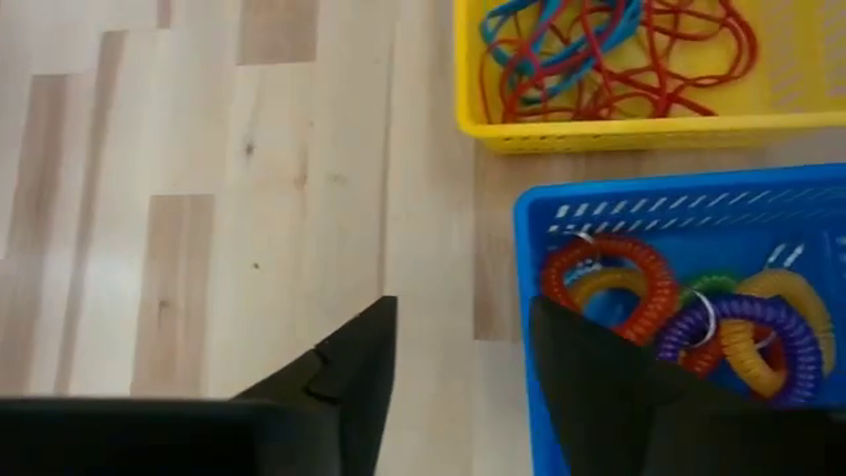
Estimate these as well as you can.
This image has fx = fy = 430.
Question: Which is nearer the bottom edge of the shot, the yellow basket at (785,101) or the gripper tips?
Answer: the gripper tips

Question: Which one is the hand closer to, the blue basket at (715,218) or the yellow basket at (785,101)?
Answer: the blue basket

